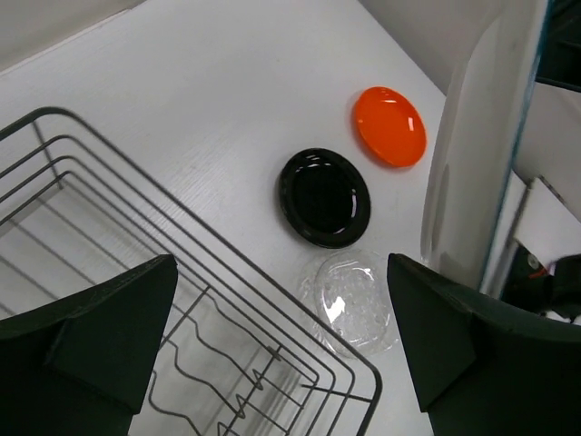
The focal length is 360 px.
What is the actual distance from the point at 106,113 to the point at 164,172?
0.315 ft

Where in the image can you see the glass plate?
(359,298)

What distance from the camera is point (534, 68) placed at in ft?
0.28

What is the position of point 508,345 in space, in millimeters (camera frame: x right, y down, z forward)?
(40, 23, 66)

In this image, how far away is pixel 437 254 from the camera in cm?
12.3

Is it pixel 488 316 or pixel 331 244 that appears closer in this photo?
pixel 488 316

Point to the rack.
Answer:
(182, 291)

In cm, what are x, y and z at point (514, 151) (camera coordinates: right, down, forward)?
(5.7, -1.8, 9.1)

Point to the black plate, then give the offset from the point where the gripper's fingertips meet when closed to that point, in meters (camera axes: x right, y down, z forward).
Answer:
(325,197), offset (0.052, -0.053, 0.362)

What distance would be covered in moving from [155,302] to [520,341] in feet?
0.37

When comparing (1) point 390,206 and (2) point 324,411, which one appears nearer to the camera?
(2) point 324,411

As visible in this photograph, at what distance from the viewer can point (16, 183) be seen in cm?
36.0

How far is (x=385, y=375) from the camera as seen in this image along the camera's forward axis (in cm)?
48.4

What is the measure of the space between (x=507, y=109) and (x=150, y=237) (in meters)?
0.38

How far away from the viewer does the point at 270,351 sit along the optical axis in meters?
0.42

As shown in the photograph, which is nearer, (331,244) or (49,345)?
(49,345)

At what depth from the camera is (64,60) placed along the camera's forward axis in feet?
1.36

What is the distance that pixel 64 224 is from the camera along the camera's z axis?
368mm

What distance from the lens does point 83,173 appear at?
0.39 m

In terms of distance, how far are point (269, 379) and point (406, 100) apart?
1.707 feet
